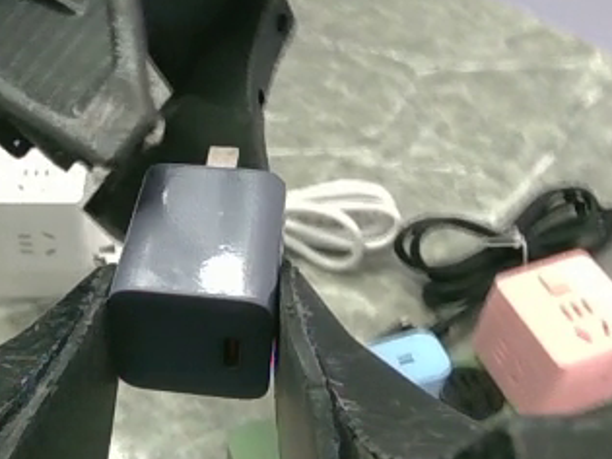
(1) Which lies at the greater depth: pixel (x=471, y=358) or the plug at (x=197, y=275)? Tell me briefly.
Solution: I'd go with pixel (x=471, y=358).
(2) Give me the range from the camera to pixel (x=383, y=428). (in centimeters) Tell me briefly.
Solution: Somewhere near 7.6 cm.
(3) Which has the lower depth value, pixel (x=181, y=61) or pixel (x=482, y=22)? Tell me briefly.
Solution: Pixel (x=181, y=61) is nearer.
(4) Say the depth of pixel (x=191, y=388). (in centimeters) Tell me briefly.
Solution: That's 13.7 cm.
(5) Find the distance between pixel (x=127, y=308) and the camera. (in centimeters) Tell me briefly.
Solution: The camera is 12.5 cm from pixel (x=127, y=308).
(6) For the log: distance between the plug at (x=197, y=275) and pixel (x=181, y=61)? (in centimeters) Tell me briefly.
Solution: Just about 13.7 cm.
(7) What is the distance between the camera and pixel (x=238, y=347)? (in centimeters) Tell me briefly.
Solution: The depth is 13.0 cm.
